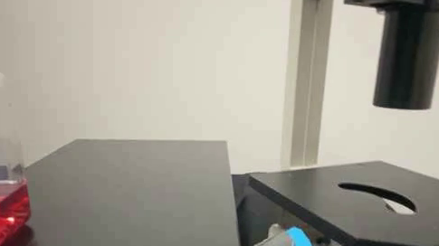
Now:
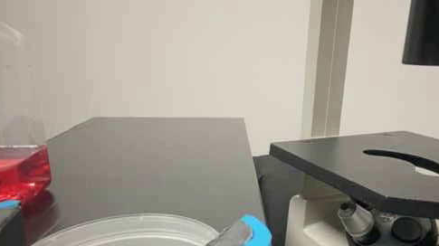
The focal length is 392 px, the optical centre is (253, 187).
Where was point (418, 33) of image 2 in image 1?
[388, 79]
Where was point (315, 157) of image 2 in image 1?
[292, 193]
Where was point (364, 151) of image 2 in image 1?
[339, 185]
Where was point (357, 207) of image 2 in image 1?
[332, 242]
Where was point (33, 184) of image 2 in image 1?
[12, 219]
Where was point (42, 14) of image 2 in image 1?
[27, 32]
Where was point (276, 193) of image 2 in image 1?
[258, 216]
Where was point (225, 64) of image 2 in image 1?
[210, 84]
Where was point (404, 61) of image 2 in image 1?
[374, 104]
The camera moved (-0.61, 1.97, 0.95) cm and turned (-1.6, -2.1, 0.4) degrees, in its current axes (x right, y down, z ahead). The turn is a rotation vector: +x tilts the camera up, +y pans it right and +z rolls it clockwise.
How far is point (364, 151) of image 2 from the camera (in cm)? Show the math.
In image 1: (339, 185)
Lens distortion: small
With the camera's turn undone = (339, 185) rotated by (1.6, 2.1, -0.4) degrees = (354, 173)
Parallax in y = 173 − 151 = 22 px
Pixels from centre = 173 − 187 = -14 px
Depth = (focal length × move down − pixels from centre × move ahead) ÷ parallax = (392 × 1.97 − (-14) × 0.95) ÷ 22 = (772.24 − (-13.3)) ÷ 22 = 785.54 ÷ 22 = 35.7 cm
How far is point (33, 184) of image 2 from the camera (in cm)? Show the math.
In image 1: (12, 219)
Lens distortion: too large to triangulate
Estimated depth ≈ 29.2 cm
